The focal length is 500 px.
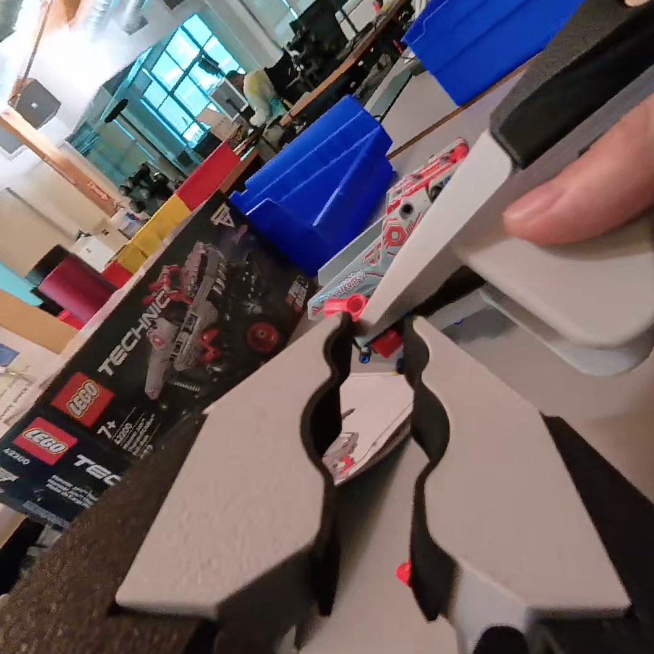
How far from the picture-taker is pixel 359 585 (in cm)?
22.1

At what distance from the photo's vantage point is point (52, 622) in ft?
0.204

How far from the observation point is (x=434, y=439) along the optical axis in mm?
96

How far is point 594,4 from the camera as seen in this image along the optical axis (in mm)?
103

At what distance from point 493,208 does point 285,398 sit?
68 mm

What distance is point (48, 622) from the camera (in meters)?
0.062

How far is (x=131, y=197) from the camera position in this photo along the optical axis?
8.532ft

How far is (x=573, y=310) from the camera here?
110mm

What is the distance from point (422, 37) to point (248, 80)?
191.04 inches

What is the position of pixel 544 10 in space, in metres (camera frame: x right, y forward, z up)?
(0.231, 0.532, 0.324)

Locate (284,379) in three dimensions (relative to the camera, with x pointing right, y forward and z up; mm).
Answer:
(-8, 107, -12)

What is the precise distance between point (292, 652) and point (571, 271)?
0.679 feet

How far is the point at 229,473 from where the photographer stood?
0.083 metres

